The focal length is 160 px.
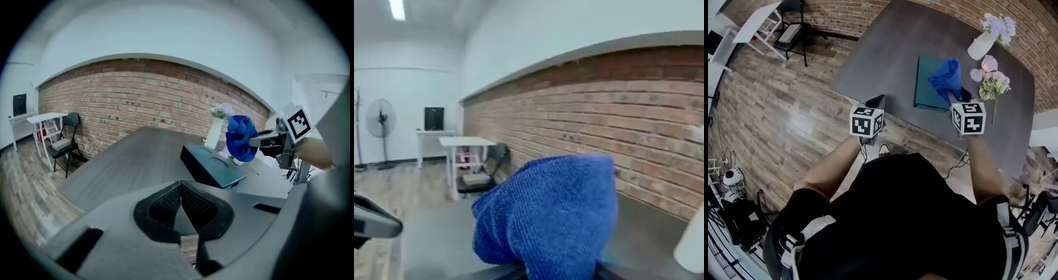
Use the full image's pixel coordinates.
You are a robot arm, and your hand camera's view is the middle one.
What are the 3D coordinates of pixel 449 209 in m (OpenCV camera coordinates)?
(-0.251, 0.199, 0.467)

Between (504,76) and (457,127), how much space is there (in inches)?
116.44

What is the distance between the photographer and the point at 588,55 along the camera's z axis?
2.768 ft

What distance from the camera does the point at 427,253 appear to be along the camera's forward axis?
0.276 meters

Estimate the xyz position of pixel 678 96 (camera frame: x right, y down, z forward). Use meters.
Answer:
(0.551, -0.202, 0.489)

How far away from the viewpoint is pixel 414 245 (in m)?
0.293

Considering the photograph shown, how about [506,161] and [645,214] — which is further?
[506,161]

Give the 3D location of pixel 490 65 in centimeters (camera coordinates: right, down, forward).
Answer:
(-46.4, -88.2, 197.2)

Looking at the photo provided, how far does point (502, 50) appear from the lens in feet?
5.523

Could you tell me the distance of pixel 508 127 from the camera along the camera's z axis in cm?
174.6

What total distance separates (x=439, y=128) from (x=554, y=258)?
4.032 metres

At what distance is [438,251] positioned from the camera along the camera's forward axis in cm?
28.8

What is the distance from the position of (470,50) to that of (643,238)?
3809 millimetres

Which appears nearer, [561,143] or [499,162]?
[561,143]

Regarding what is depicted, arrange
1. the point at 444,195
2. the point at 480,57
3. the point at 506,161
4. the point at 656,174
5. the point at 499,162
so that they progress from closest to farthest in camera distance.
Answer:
the point at 656,174 → the point at 499,162 → the point at 506,161 → the point at 444,195 → the point at 480,57

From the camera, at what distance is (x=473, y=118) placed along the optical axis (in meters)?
3.094

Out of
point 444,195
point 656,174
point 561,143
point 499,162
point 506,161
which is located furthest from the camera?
point 444,195

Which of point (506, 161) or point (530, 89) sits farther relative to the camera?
point (506, 161)

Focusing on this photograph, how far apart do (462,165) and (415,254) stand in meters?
1.701

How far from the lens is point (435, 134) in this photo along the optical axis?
11.494 ft

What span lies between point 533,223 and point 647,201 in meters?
0.702

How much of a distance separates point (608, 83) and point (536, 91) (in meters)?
0.645

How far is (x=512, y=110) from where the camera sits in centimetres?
169.6
